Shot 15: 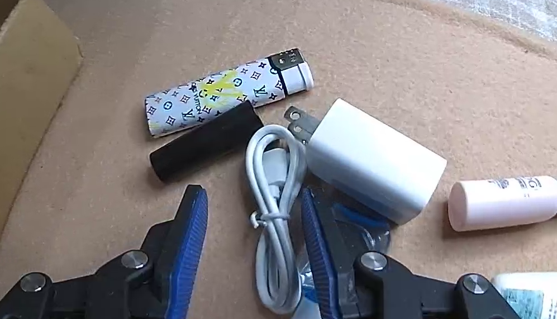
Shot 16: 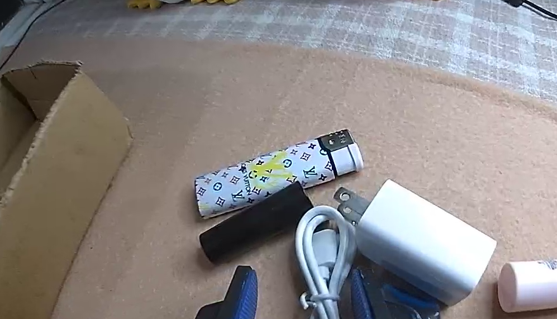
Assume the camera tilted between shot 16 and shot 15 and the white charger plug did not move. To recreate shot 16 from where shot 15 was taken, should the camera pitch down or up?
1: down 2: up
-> 2
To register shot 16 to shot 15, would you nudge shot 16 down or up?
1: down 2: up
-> 2
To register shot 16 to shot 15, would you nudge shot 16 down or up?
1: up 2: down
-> 1
